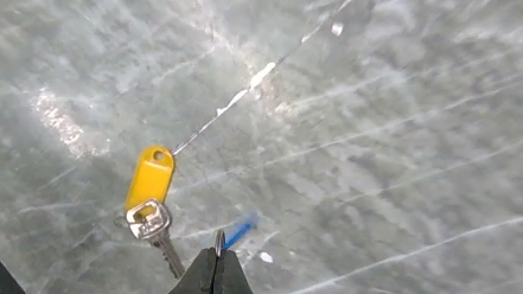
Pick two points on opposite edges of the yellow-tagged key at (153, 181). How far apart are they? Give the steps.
Real size ≈ 2.2 cm
Endpoints: (134, 175), (168, 186)
Apparent size = sqrt((168 - 134)^2 + (186 - 175)^2) = 36 px
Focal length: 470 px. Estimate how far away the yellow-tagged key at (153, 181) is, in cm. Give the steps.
Distance from the camera = focal length * real size / apparent size = 470 * 2.2 / 36 = 28.7 cm
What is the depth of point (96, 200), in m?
0.29
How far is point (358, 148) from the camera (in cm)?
27.5
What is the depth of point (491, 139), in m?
0.27
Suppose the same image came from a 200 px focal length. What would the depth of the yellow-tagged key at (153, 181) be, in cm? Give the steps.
Distance from the camera = focal length * real size / apparent size = 200 * 2.2 / 36 = 12.2 cm
